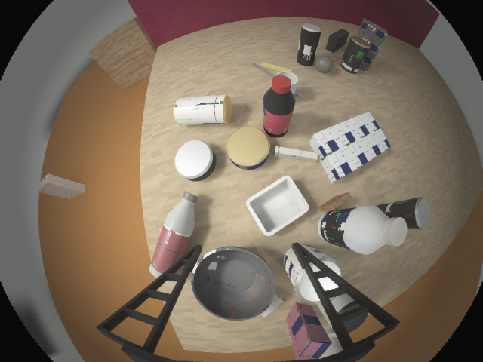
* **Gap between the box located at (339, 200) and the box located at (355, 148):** 2.8 centimetres
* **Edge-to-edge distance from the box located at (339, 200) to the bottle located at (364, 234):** 0.7 centimetres
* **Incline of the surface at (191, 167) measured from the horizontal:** 0 degrees
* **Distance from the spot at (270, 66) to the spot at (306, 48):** 11.9 centimetres
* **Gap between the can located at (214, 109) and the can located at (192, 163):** 4.1 centimetres
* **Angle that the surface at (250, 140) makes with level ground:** 0 degrees
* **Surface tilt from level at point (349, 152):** 0 degrees
